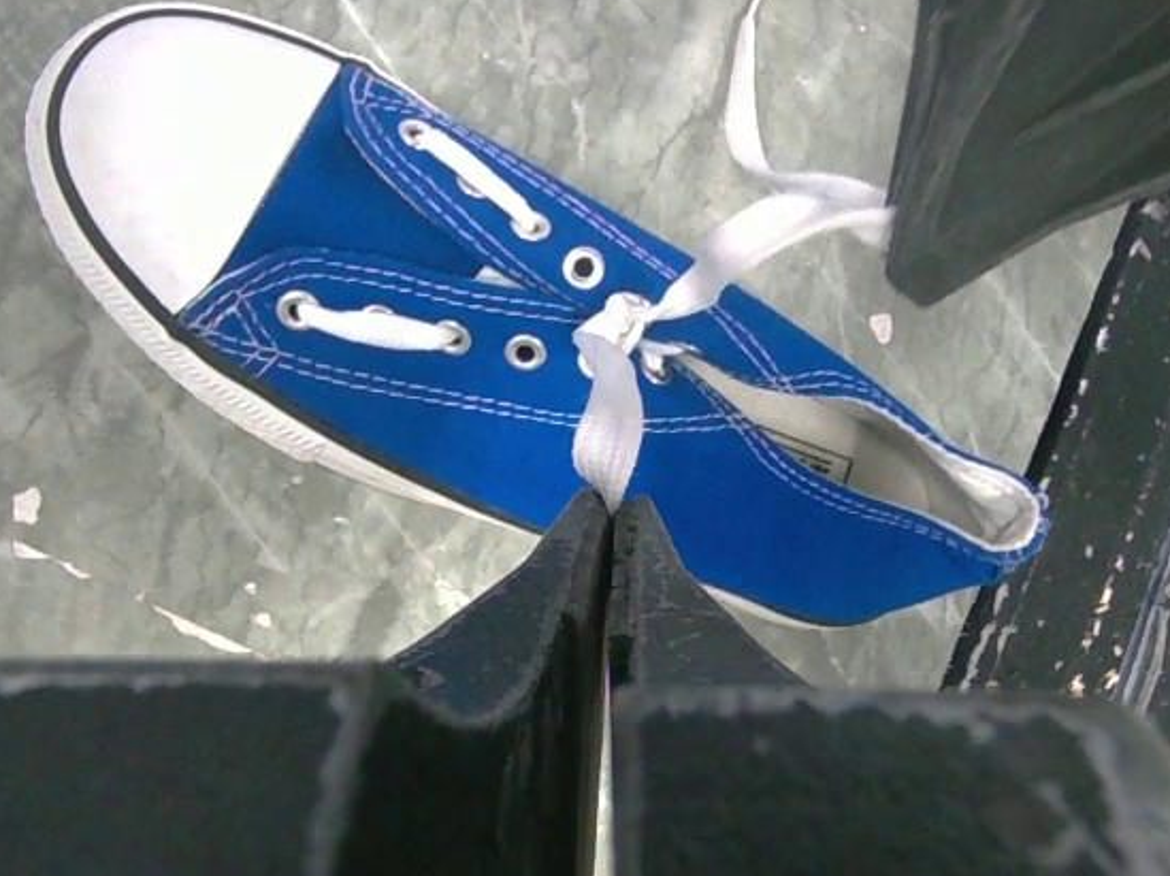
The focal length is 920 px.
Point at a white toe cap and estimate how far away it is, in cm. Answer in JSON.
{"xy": [188, 99], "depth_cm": 19.7}
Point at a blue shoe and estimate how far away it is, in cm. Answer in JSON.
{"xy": [401, 303], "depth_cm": 21.0}
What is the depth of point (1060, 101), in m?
0.14
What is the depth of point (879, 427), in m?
0.23
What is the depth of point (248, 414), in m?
0.21
